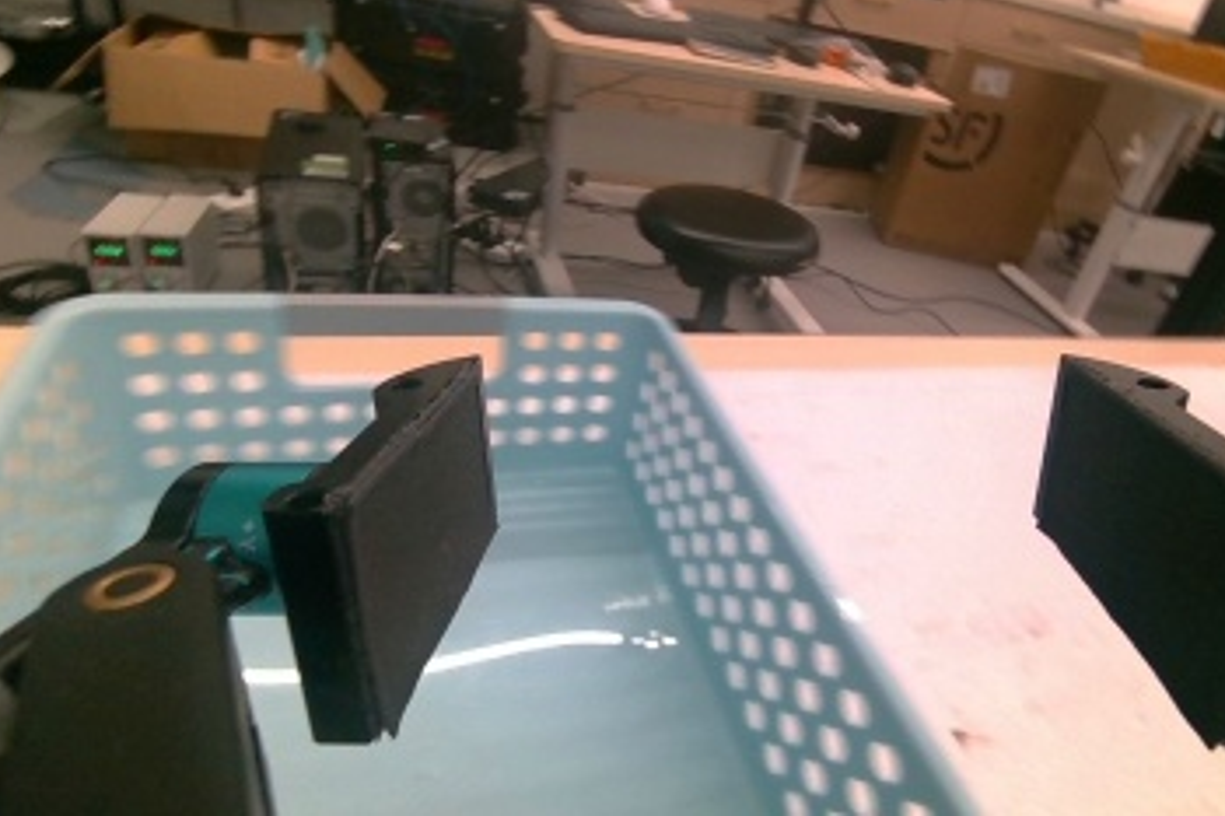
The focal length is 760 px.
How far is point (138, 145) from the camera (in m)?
2.003
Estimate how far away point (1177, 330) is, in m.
1.415
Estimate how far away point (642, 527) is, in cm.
33.4
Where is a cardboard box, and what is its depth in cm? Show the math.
Position in the image: (974, 169)
Opposite edges: (937, 253), (1025, 63)
Span in the image = sqrt((1025 - 937)^2 + (253 - 63)^2) = 209 px
True span ≈ 64.4 cm
Depth = focal length * true span / span in the image = 760 * 64.4 / 209 = 234.2 cm
